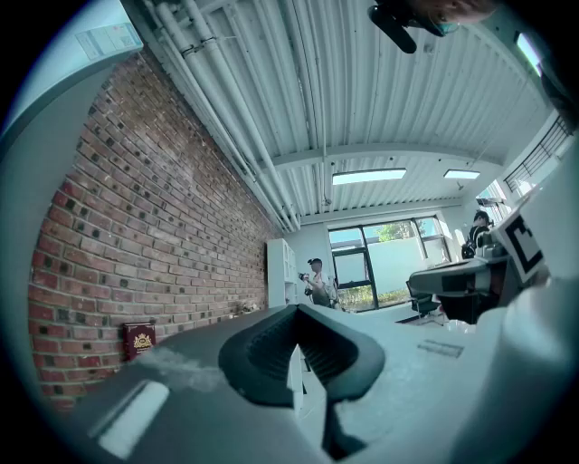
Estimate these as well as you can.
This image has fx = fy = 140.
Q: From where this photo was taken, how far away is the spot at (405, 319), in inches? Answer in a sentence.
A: The camera is separated from the spot at (405, 319) by 87.5 in.
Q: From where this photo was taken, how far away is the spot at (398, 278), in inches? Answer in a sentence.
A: The camera is separated from the spot at (398, 278) by 112.4 in.
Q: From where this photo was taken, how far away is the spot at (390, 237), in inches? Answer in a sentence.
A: The camera is separated from the spot at (390, 237) by 127.7 in.
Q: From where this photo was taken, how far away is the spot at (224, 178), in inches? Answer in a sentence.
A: The camera is separated from the spot at (224, 178) by 50.6 in.
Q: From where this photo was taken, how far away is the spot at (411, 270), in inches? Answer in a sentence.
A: The camera is separated from the spot at (411, 270) by 112.2 in.
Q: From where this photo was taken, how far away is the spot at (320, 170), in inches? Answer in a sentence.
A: The camera is separated from the spot at (320, 170) by 80.8 in.
